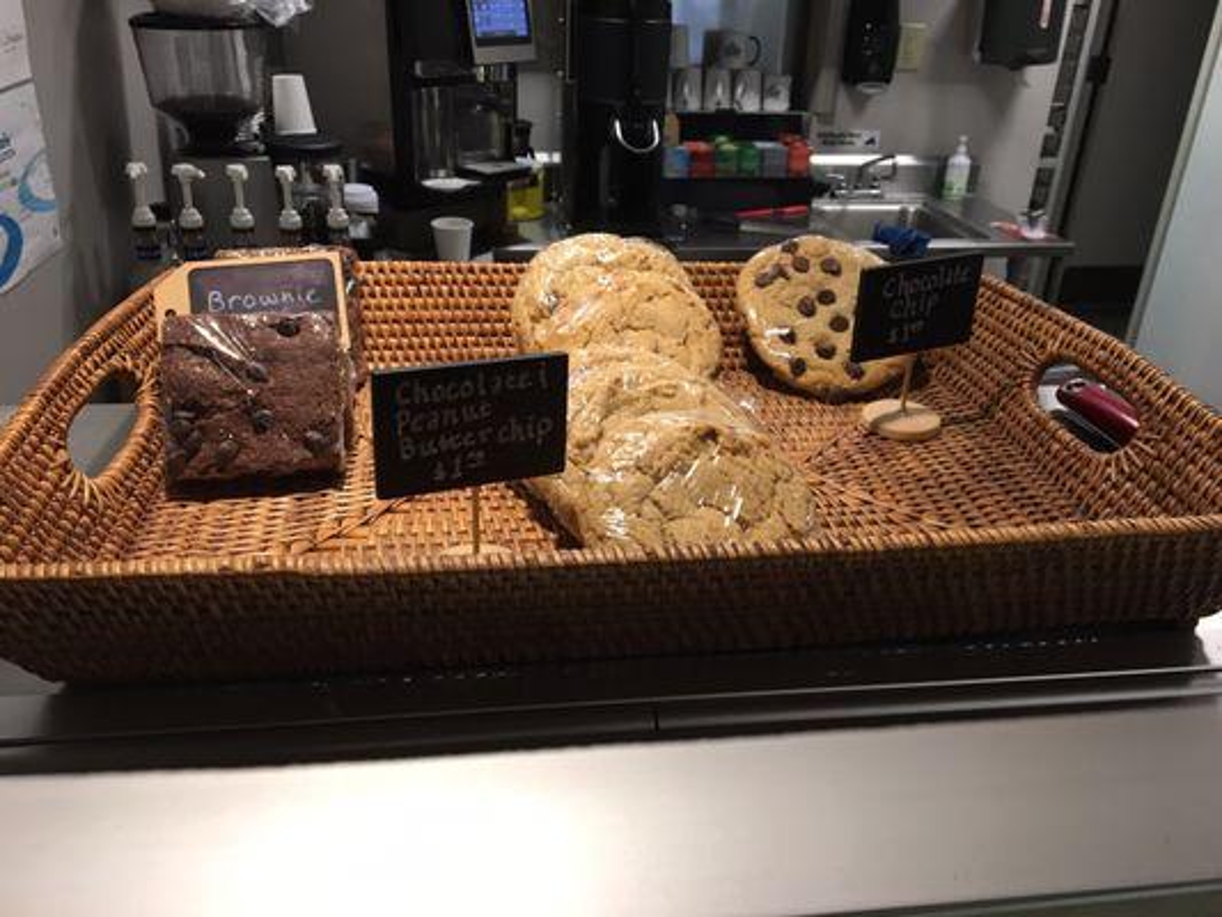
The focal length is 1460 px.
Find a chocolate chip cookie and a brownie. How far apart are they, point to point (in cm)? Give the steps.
Chocolate chip cookie: pixel (629, 317), depth: about 73.9 cm
Brownie: pixel (253, 395), depth: about 65.8 cm
Gap in the image plane: about 17.6 cm
Depth gap = 73.9 - 65.8 = 8.1 cm
Straight-line distance = sqrt(gap in the image plane^2 + depth gap^2) = sqrt(17.6^2 + 8.1^2) = 19.4 cm
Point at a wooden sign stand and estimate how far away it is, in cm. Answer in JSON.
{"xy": [902, 416], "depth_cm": 73.5}
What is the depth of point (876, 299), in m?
0.684
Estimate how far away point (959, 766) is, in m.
0.526
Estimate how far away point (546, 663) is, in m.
0.549
